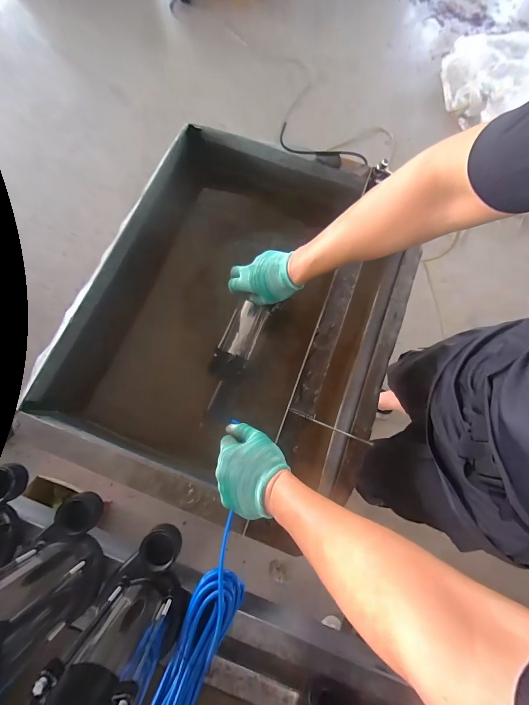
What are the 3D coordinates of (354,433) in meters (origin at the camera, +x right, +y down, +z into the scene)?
(0.155, 0.139, 0.477)

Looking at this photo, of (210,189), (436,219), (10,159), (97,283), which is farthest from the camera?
(10,159)

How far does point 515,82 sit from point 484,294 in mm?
1329

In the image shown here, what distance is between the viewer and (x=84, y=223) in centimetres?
142.3

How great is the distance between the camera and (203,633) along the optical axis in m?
0.378

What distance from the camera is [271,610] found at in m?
0.452

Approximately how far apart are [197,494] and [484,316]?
5.384 ft

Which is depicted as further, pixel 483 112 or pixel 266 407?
pixel 483 112

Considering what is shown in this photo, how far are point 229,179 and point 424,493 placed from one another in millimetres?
789

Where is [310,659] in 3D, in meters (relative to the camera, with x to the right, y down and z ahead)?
(0.067, 0.452, 0.408)

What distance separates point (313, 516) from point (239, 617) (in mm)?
263

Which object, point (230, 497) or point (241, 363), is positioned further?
point (241, 363)

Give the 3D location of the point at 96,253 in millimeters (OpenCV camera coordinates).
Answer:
(-882, -523, 1458)

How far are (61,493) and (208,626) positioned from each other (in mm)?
1017

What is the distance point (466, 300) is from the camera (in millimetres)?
1425

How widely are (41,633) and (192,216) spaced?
29.53 inches

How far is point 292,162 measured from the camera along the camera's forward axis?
2.051 ft

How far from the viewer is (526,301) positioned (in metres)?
1.352

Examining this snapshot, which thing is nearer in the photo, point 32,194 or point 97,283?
point 97,283

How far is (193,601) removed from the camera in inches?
15.15

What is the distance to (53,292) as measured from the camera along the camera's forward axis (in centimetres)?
133.7

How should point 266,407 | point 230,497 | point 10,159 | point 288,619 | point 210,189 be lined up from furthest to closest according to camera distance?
point 10,159, point 210,189, point 266,407, point 288,619, point 230,497

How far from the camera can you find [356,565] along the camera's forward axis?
23.2cm
